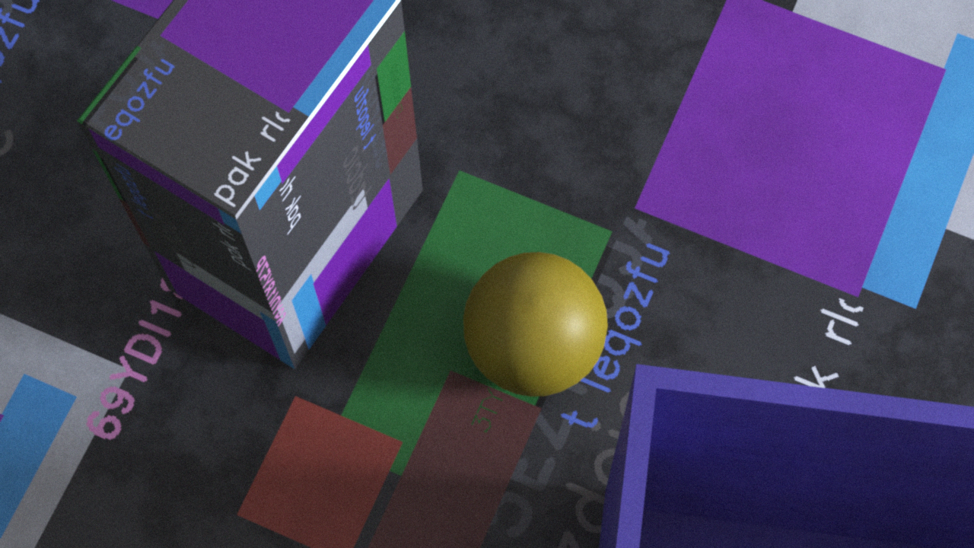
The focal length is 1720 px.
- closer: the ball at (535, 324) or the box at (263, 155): the box
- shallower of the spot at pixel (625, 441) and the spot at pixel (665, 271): the spot at pixel (625, 441)
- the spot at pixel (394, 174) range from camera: 67.8 centimetres
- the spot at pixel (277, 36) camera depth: 56.9 centimetres
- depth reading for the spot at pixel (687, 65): 74.8 centimetres
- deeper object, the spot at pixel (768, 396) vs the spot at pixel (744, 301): the spot at pixel (744, 301)
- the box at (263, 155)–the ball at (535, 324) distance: 14.3 centimetres
